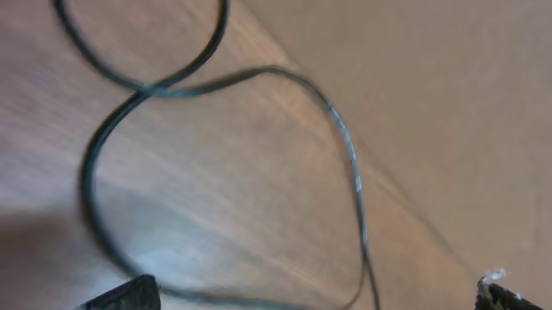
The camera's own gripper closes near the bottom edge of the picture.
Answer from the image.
Operator: How far is the curved stretch laterally from where the fingertips are (inches)? Use signs: + is right.
Robot: -3.9
Operator: If the gripper moves 8 in in the direction it points, is it still short of the curved stretch, or not?
Robot: no
Operator: quick one: wrist camera frame, up or down for the fingers to point at the curved stretch
Robot: up
